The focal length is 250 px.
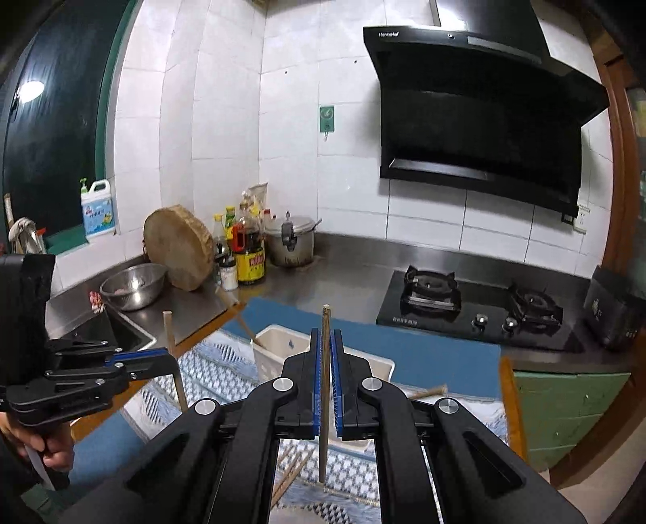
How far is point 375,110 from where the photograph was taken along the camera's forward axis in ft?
2.835

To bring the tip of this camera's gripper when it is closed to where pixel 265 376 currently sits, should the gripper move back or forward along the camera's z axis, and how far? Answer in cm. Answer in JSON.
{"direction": "forward", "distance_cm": 21.1}

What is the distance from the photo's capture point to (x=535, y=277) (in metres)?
0.797

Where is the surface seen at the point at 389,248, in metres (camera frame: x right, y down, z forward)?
(0.290, -0.112, 1.049)

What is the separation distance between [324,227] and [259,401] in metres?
1.114

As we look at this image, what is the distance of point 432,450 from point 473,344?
540mm

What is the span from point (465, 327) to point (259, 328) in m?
0.583

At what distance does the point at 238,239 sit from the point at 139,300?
41.7 cm

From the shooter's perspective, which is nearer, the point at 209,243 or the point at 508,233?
the point at 209,243

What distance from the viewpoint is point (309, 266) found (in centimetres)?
106.6

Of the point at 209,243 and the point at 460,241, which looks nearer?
the point at 209,243

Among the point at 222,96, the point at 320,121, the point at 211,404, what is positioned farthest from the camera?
the point at 320,121

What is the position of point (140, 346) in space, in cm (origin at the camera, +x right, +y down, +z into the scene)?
(-48.8, 19.2, 51.8)

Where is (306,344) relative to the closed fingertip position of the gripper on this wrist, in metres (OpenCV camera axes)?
(-0.025, 0.067, 0.230)

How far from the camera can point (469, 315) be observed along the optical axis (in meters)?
0.697

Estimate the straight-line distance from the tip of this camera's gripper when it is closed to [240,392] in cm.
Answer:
37.1

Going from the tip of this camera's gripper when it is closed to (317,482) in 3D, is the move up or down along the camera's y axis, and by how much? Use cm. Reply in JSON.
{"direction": "down", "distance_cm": 25.5}

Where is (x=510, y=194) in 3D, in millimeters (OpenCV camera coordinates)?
(736, -315, 725)

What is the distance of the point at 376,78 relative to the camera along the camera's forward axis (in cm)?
79.9

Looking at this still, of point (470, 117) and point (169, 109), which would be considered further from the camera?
point (169, 109)

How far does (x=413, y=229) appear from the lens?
3.273 feet

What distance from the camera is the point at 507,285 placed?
865 millimetres

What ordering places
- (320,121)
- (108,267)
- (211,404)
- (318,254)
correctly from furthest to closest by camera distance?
(318,254), (320,121), (108,267), (211,404)

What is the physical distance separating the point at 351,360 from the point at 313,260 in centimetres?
104.4

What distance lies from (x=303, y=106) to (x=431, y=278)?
3.093 ft

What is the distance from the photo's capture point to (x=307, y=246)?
1.042m

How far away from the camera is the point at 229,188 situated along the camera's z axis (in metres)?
1.002
